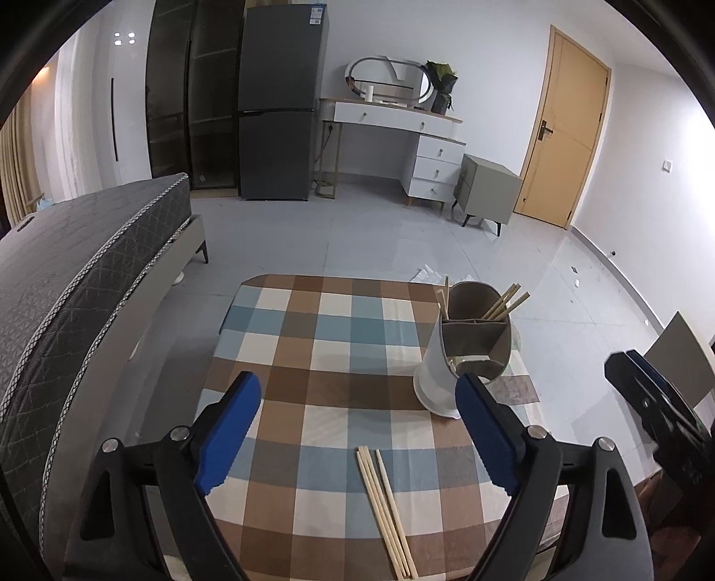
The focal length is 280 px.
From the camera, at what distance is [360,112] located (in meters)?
1.39

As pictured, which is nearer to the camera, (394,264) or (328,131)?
(394,264)

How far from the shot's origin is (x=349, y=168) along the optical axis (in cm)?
212.6

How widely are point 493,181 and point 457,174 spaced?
29.3 cm

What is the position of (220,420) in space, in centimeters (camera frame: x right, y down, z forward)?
(-4.4, 3.8, 7.7)

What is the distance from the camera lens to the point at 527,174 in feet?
6.73

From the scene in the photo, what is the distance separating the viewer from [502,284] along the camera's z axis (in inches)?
51.91

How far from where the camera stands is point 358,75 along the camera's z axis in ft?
4.96

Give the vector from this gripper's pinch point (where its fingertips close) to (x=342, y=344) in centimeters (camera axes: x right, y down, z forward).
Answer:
(-2.4, 3.3, 34.1)

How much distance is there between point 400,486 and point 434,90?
2.33 metres

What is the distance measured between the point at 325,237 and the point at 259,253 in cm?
37.0

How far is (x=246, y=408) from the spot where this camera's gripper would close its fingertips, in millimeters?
55

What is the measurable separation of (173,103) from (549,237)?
3.28m

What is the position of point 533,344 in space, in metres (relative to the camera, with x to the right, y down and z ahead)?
(0.765, 0.171, 1.011)

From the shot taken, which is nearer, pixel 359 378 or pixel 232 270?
pixel 359 378

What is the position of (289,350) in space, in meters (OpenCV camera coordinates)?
(-0.112, 0.075, 0.448)

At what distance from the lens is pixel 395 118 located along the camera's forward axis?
142.5 cm

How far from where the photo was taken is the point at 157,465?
5.1 cm

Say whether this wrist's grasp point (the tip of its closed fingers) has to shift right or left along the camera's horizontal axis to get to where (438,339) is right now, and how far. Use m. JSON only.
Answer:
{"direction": "right", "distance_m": 0.100}

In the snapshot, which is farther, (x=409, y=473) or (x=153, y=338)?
(x=153, y=338)

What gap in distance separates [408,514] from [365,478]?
3.00 inches

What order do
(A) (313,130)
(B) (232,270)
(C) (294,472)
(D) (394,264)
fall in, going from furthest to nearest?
1. (A) (313,130)
2. (D) (394,264)
3. (B) (232,270)
4. (C) (294,472)

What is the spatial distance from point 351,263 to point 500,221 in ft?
3.91

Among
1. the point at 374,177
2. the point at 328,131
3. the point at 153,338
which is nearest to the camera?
the point at 153,338

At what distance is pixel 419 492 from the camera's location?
0.967 ft

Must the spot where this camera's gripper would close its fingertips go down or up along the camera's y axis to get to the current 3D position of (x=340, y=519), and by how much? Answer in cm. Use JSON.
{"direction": "down", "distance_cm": 22.6}

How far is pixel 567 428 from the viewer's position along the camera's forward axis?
71.4 centimetres
